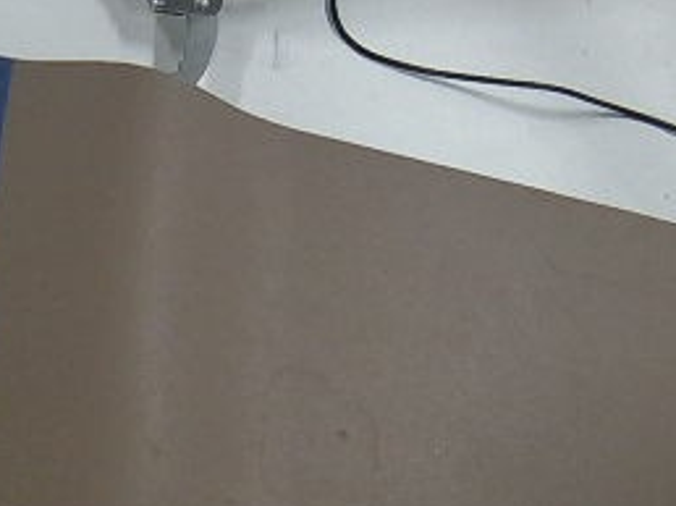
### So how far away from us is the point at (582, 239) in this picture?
457 mm

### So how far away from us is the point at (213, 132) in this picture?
418 mm

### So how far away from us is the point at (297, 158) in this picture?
426 mm

